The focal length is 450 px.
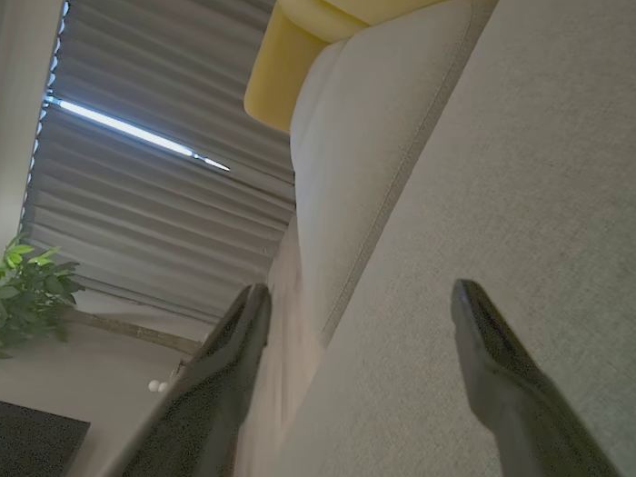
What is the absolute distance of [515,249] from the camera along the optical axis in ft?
0.70

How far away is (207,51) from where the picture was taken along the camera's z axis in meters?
3.41

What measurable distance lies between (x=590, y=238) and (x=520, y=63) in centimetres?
16.1

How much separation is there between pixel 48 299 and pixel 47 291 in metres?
0.06

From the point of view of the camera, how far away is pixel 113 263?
3952 millimetres

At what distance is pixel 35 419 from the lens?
2.64m

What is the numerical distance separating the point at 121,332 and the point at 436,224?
11.500 feet

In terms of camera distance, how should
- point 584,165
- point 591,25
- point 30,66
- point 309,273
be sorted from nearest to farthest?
point 584,165
point 591,25
point 309,273
point 30,66

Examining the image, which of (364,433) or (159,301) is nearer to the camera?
(364,433)

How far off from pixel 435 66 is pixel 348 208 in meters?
0.22

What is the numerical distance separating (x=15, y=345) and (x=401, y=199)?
141.41 inches

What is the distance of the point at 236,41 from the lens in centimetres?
339.1

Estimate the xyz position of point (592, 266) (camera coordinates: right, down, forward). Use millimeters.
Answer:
(108, 11, 166)

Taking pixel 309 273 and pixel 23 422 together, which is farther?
pixel 23 422

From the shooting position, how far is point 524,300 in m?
0.20

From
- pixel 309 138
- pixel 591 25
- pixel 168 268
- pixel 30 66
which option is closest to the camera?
pixel 591 25

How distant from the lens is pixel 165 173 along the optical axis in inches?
146.09

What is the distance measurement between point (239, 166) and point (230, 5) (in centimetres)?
114.9

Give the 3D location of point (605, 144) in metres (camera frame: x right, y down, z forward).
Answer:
(0.123, -0.041, 0.184)

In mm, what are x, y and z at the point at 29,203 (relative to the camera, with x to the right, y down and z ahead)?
(-2285, -277, 3741)

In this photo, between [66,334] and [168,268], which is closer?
[66,334]

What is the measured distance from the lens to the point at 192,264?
13.127ft

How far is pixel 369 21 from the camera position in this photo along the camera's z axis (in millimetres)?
1368
